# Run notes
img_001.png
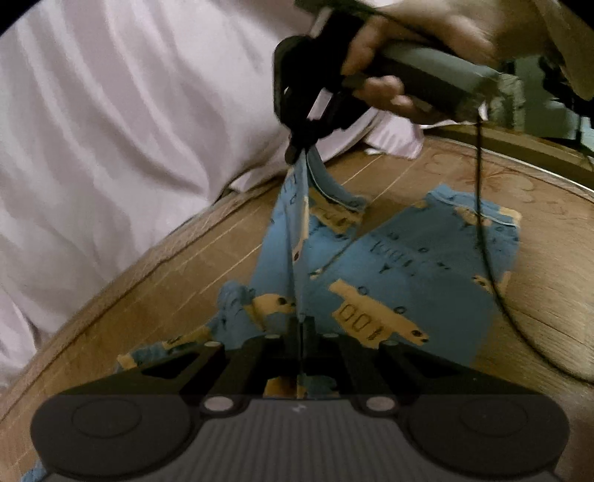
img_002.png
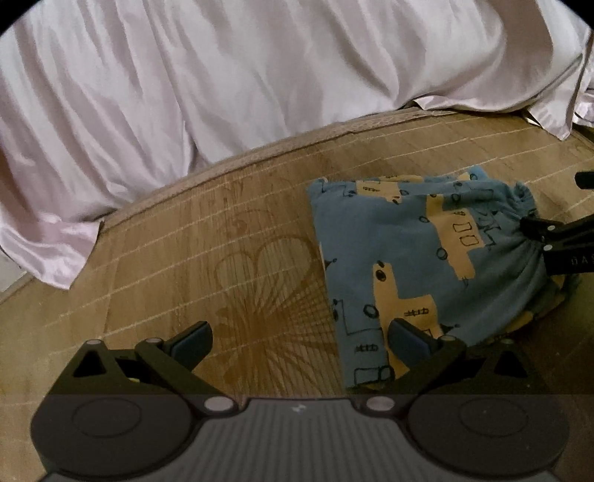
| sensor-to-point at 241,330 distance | 9.1 inches |
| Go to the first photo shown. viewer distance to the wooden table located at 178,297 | 13.1 inches |
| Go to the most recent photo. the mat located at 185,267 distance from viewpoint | 11.9 inches |
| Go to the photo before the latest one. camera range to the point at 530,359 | 6.4 inches |
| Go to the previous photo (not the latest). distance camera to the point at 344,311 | 9.5 inches |
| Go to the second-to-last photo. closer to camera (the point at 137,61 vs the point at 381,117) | the point at 137,61 |
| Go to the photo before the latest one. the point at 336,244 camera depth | 12.5 inches |
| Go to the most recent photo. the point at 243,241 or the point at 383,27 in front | the point at 243,241 |
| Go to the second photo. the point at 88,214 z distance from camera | 17.2 inches |
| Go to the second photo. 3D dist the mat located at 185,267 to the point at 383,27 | 20.1 inches |
